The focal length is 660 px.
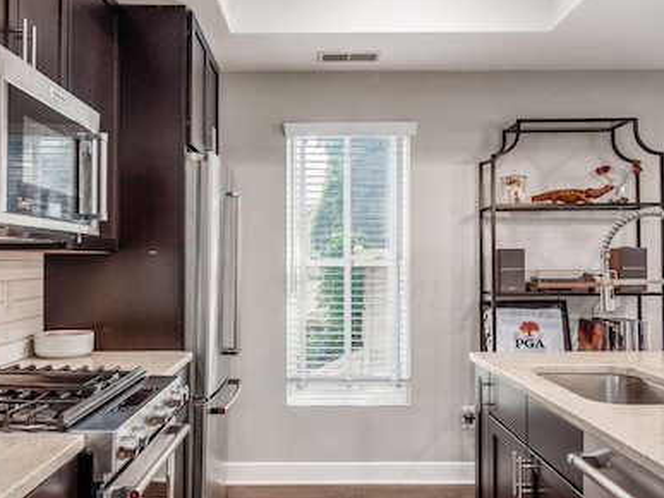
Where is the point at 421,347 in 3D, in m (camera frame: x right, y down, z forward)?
(0.55, 0.61, 3.96)

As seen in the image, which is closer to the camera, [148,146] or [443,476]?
[148,146]

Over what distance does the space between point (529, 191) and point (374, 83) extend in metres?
1.14

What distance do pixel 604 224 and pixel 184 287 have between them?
2538mm

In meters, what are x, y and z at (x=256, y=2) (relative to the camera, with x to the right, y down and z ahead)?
(-0.38, -1.24, 3.44)

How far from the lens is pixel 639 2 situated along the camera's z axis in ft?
9.80

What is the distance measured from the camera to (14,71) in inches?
64.6

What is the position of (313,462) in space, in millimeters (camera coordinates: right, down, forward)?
(-114, 1299, 3925)

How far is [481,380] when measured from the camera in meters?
2.72

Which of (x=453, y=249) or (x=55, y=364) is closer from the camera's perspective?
(x=55, y=364)

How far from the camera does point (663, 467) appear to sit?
1.18m

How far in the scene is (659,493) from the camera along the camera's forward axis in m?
1.23

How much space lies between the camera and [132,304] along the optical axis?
299 centimetres

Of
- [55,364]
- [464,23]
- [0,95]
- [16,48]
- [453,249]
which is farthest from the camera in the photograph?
[453,249]

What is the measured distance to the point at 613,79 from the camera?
4.00 meters

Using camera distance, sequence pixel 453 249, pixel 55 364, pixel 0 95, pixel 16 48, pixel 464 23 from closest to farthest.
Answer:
pixel 0 95, pixel 16 48, pixel 55 364, pixel 464 23, pixel 453 249

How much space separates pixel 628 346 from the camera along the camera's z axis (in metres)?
3.63

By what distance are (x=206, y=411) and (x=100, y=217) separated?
3.73 feet

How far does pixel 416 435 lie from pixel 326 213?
4.77ft

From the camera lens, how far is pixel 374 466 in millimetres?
3914

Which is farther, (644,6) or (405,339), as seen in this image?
(405,339)

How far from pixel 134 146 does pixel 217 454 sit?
1.50 m

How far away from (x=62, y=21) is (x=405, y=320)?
2.44 meters
